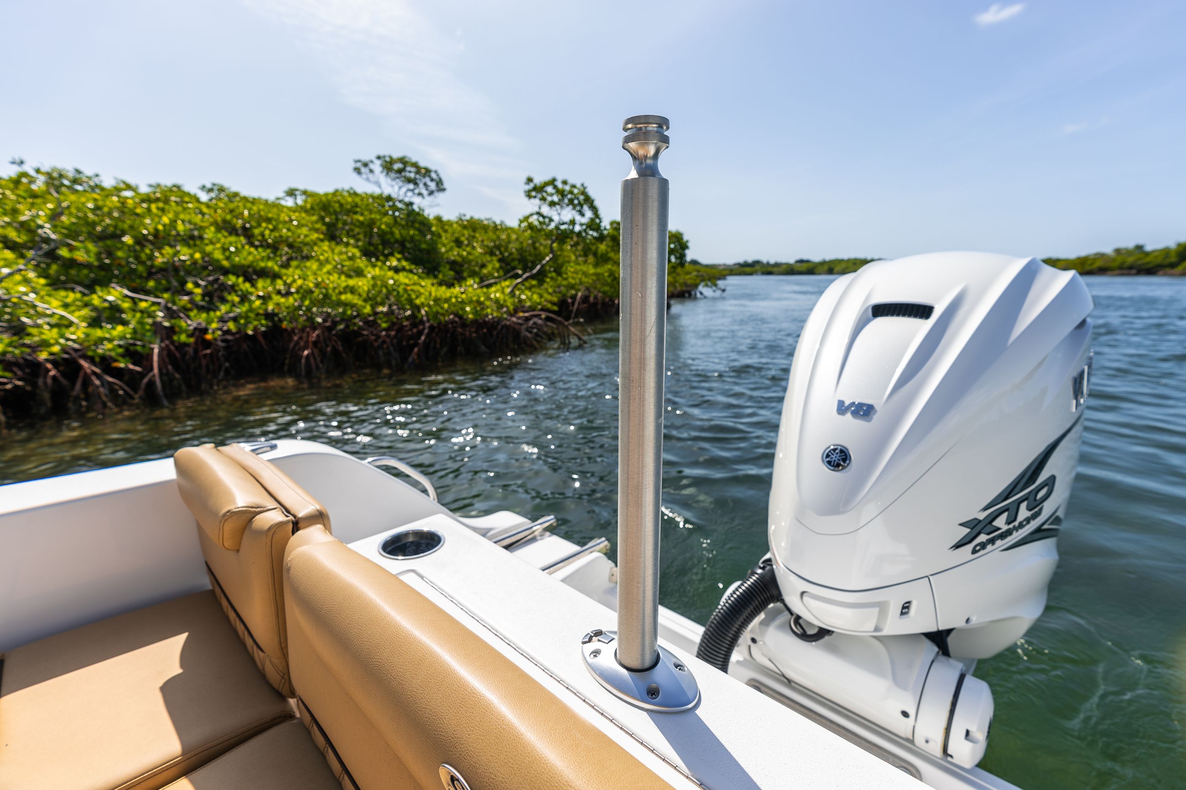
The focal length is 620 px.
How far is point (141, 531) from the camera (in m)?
1.270
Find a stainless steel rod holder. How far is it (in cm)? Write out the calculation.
Pixel: (643, 442)
Opposite edges: (643, 115), (643, 707)
Span in the image = 707 - 115 = 592 px
Physical span ≈ 56.1 cm
Depth = focal length * physical span / span in the image = 620 * 56.1 / 592 = 58.8 cm
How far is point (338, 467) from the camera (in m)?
1.458
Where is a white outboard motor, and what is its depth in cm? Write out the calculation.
Pixel: (917, 490)
Opposite edges: (853, 711), (985, 256)
Span in the image = sqrt((985 - 853)^2 + (711 - 256)^2) = 474 px
Physical span ≈ 79.2 cm
Depth = focal length * physical span / span in the image = 620 * 79.2 / 474 = 103.6 cm
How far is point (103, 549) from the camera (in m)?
1.234
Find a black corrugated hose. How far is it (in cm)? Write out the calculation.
Pixel: (738, 615)
Opposite edges: (704, 660), (773, 566)
Span in the image = sqrt((773 - 704)^2 + (660 - 566)^2) = 117 px
Physical span ≈ 20.1 cm
Depth = focal length * physical span / span in the image = 620 * 20.1 / 117 = 106.5 cm
